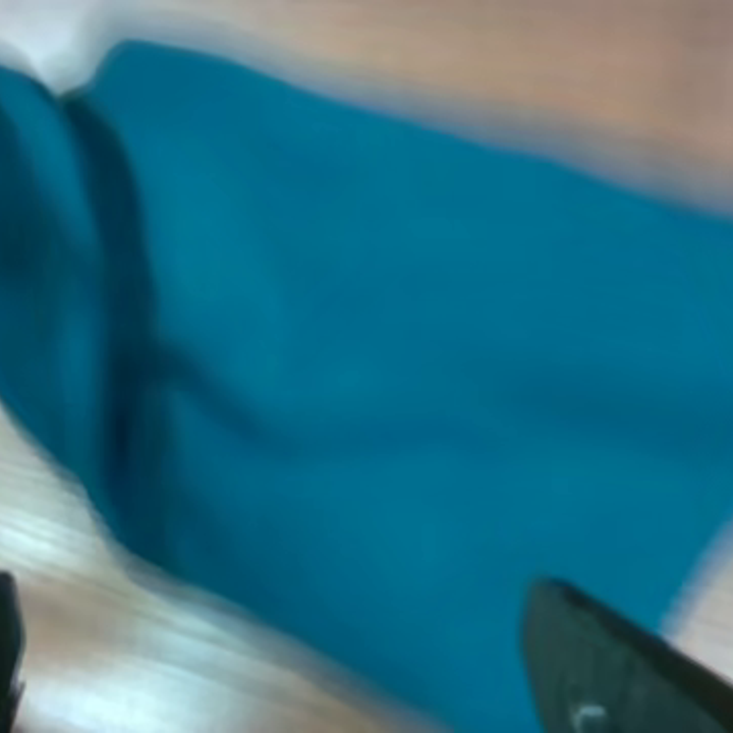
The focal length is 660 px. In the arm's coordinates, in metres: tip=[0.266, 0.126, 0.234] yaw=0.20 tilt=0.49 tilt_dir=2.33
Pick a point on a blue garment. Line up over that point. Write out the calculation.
Blue garment: pixel (406, 369)
Going straight down, the gripper lands at: (420, 425)
Offset right in the image ≈ -0.007 m
Offset up in the image ≈ 0.028 m
Image right, in the arm's axes = (cos(yaw), sin(yaw)) = (cos(0.20), sin(0.20)) = (0.980, 0.199)
Image up, in the arm's axes = (-sin(yaw), cos(yaw)) = (-0.199, 0.980)
Move = offset right · image right + offset up · image up = -0.007 · (0.980, 0.199) + 0.028 · (-0.199, 0.980) = (-0.012, 0.026) m
New position = tip + move = (0.266, 0.126) + (-0.012, 0.026) = (0.254, 0.152) m
Length of the move = √((-0.012)² + 0.026²) = 0.029 m
Lined up before the move (within 0.02 m)? 0.029 ≥ 0.02, so no
